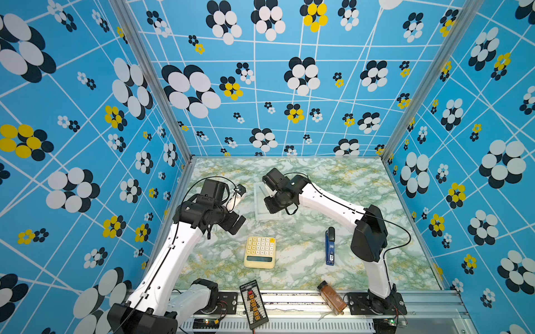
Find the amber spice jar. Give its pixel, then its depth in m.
(337, 304), 0.711 m
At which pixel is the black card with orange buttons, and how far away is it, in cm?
(251, 295), 74.9 cm
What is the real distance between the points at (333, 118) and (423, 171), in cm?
49.1
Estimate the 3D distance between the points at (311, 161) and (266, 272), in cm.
65.7
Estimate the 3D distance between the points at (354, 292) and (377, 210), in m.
0.429
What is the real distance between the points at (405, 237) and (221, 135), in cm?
104.2
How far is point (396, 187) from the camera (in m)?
1.140
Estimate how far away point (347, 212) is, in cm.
52.9
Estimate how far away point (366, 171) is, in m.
1.154
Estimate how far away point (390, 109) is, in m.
1.022
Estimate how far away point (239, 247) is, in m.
0.888
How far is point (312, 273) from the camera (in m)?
0.821
